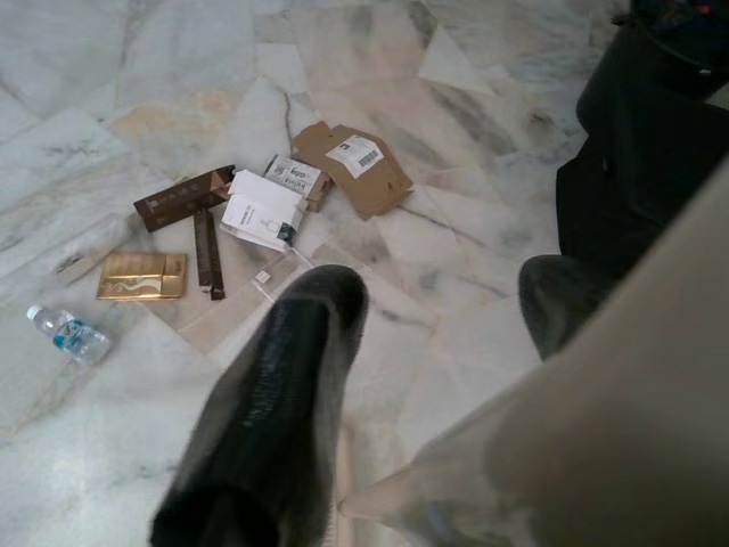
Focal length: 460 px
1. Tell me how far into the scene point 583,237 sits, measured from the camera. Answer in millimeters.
Approximately 903 millimeters.
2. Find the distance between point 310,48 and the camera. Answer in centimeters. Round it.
Estimated at 117 centimeters.
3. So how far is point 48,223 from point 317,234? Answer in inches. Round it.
Straight line: 19 inches.
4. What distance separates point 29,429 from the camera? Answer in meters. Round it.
The camera is 0.67 meters from point 29,429.
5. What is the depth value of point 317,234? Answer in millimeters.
Approximately 900 millimeters.
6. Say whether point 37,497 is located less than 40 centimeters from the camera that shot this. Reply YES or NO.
NO.
